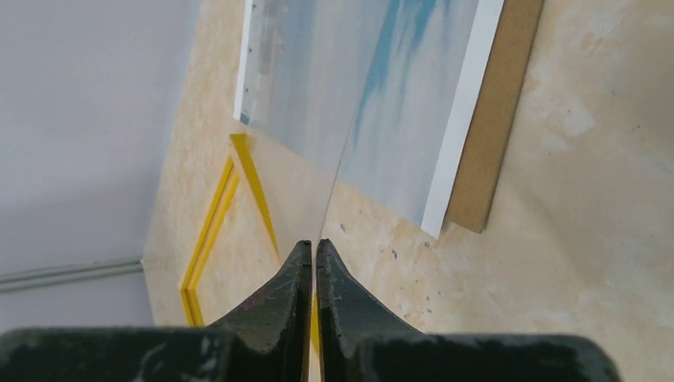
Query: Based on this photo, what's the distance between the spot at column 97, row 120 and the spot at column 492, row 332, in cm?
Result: Around 67.0 centimetres
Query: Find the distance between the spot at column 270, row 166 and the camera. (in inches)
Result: Around 15.8 inches
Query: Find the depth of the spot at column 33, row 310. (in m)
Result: Around 0.868 metres
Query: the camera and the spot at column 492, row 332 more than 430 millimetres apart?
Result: Nope
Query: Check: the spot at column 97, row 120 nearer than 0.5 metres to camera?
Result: Nope
